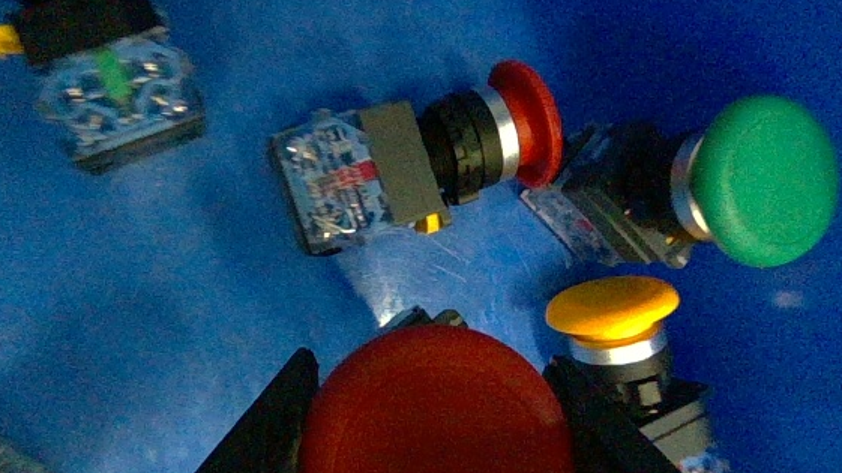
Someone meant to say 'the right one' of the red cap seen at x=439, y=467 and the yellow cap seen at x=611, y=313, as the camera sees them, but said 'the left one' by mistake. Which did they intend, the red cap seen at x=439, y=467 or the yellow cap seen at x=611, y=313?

the yellow cap

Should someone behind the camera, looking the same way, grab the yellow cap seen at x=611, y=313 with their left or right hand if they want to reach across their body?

left

